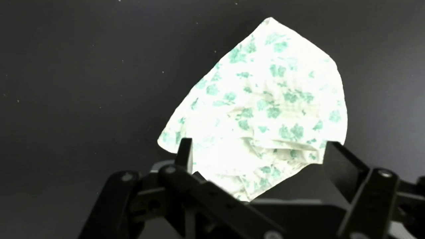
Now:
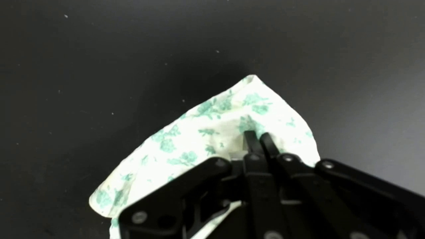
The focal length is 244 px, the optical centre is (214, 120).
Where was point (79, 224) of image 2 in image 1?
[151, 167]
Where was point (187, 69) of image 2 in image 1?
[214, 24]
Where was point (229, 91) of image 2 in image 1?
[251, 35]
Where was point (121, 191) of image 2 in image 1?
[179, 132]
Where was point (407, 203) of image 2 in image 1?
on the gripper
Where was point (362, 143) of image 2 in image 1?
[380, 64]
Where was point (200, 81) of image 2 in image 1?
[226, 32]
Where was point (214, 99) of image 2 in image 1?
[240, 44]
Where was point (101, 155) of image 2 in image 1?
[159, 108]
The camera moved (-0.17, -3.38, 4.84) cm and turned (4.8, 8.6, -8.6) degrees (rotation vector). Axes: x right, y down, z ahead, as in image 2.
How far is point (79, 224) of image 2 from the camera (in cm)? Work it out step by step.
Same point in image 1: (151, 167)
Lens distortion: small
Without the rotation = (151, 167) rotated by (-4.8, -8.6, 8.6) degrees = (100, 178)
Shift in y = 178 - 224 = -46 px
Pixels from centre = 178 - 120 = 58 px
Depth = (focal length × move down - pixels from centre × move ahead) / shift = (244 × (-3.38) - 58 × 4.84) / (-46) = (-824.72 - 280.72) / (-46) = -1105.44 / (-46) = 24.0 cm
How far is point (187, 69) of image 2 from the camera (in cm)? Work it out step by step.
Same point in image 1: (214, 24)
Lens distortion: small
Without the rotation = (214, 24) rotated by (-4.8, -8.6, 8.6) degrees = (190, 45)
Shift in y = 45 - 69 = -24 px
Pixels from centre = 45 - 120 = -75 px
Depth = (focal length × move down - pixels from centre × move ahead) / shift = (244 × (-3.38) - (-75) × 4.84) / (-24) = (-824.72 - (-363)) / (-24) = -461.72 / (-24) = 19.2 cm
